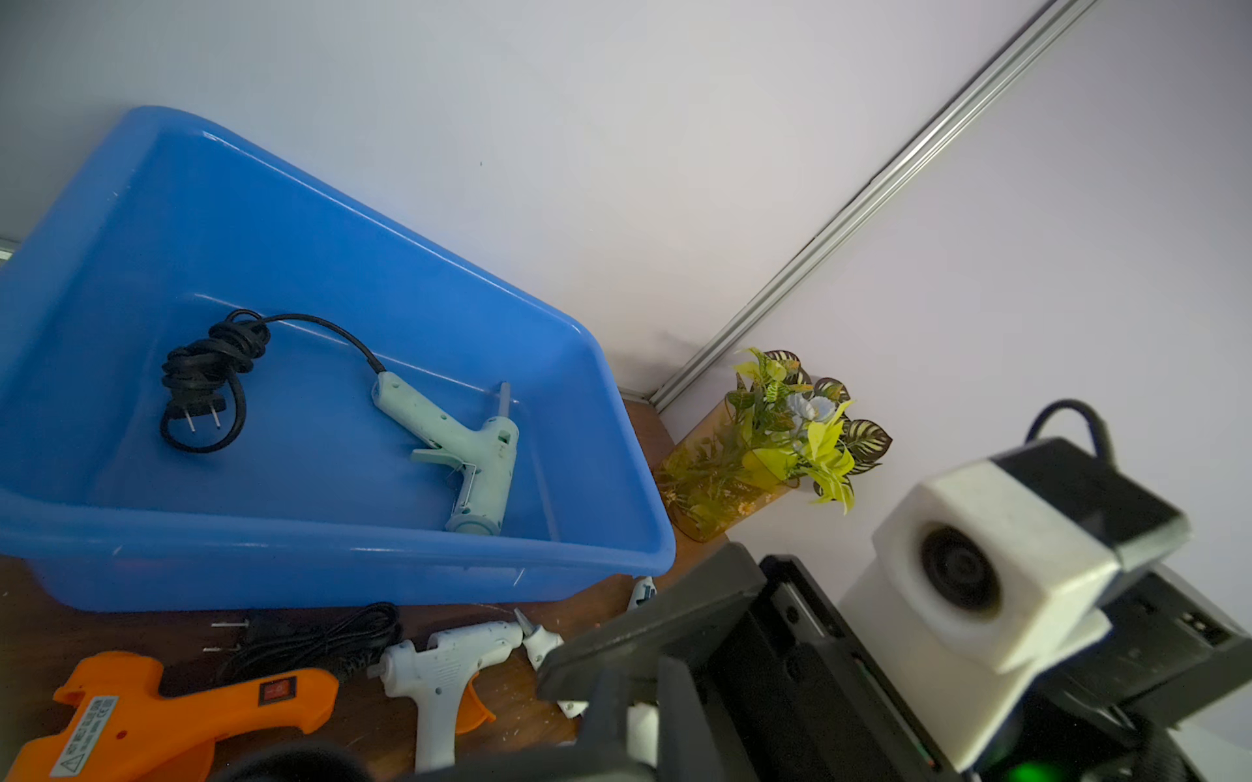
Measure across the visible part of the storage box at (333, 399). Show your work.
Actual size ≈ 29.3 cm
Opposite edges: (329, 187), (338, 604)
Size in pixels = √((338 - 329)² + (604 - 187)²) = 417 px
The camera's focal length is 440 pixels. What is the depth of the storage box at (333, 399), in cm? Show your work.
Depth = focal length × actual size / size in pixels = 440 × 29.3 / 417 = 30.9 cm
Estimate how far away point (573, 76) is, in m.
0.378
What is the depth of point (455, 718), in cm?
28.6
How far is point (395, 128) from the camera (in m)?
0.349
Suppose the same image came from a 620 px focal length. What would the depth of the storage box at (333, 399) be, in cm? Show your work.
Depth = focal length × actual size / size in pixels = 620 × 29.3 / 417 = 43.6 cm
